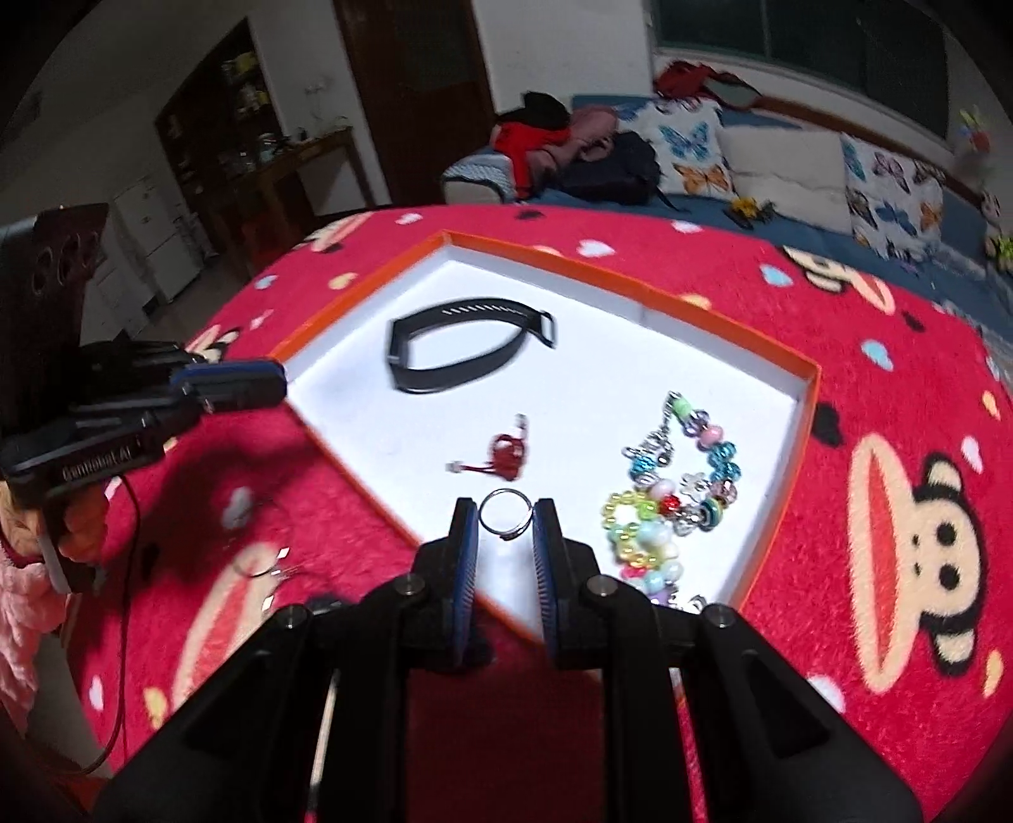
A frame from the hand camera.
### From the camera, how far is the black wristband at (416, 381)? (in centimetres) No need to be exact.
The black wristband at (416, 381) sits about 22 centimetres away.

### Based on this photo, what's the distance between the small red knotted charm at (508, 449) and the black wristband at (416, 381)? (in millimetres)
approx 71 millimetres

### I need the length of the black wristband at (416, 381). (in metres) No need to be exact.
Around 0.10 metres long.

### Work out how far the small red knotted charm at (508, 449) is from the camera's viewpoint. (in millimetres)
Looks like 185 millimetres.

